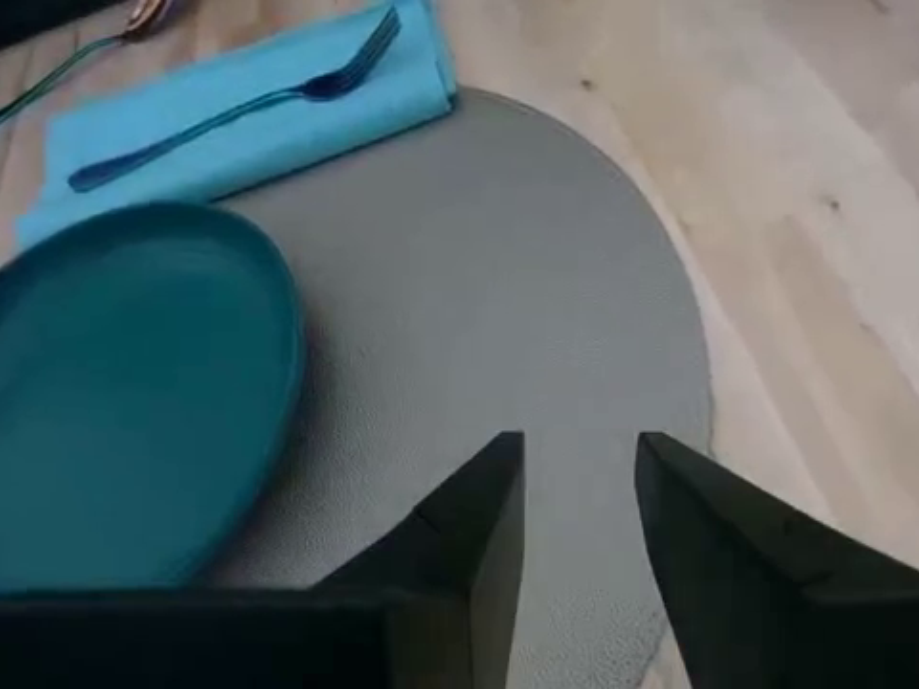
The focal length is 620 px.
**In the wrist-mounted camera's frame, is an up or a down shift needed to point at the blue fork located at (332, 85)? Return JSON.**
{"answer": "up"}

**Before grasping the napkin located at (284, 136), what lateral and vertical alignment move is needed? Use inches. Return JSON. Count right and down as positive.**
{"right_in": -5.1, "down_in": -1.8}

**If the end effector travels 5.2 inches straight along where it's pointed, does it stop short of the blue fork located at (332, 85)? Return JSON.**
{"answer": true}

